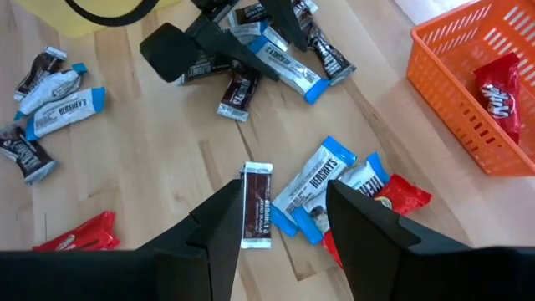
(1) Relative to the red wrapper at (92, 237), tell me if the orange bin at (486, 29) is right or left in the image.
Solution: Right.
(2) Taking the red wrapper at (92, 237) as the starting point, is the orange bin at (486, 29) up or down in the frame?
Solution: Up.
